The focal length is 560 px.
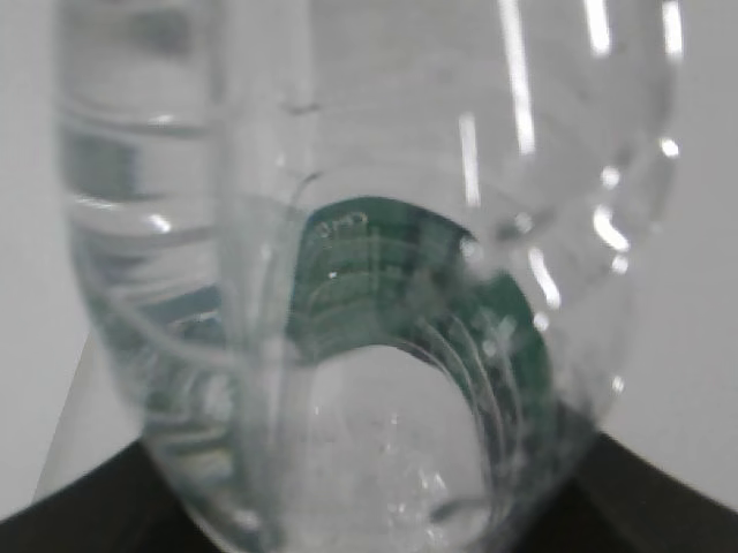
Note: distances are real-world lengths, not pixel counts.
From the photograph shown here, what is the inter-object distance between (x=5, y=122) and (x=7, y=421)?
207mm

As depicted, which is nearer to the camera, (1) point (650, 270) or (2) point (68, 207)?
(1) point (650, 270)

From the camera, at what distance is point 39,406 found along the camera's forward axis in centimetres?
43.6

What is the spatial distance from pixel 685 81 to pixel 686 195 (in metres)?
0.077

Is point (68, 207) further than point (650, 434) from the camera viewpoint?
Yes

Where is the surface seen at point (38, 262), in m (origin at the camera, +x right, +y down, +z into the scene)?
(-0.255, 0.005, 0.437)

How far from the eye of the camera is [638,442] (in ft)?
1.149

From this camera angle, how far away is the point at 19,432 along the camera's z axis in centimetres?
40.7

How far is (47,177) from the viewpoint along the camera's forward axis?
451 millimetres

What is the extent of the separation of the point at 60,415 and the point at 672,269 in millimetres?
469

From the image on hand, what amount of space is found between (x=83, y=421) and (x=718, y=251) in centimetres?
48.1

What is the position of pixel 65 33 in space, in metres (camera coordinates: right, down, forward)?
(-0.237, -0.171, 0.441)

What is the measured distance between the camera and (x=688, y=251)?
36.3 cm

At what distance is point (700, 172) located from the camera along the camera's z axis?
368mm

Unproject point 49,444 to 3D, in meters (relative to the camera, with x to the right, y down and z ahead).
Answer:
(-0.252, 0.148, 0.446)

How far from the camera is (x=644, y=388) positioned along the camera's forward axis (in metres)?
0.354

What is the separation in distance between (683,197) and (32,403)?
48.1 centimetres

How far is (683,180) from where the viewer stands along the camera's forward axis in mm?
368

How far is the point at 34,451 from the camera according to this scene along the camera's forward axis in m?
0.425

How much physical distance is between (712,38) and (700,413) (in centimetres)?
24.2
